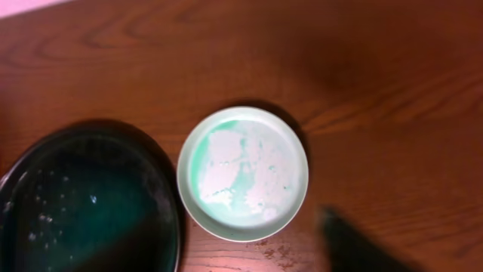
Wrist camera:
Input: What's the remaining forward stroke to the teal plate at (89, 219)?
Output: 0.234m
Input: left or right of the gripper, the teal plate at (89, 219)?
Output: left
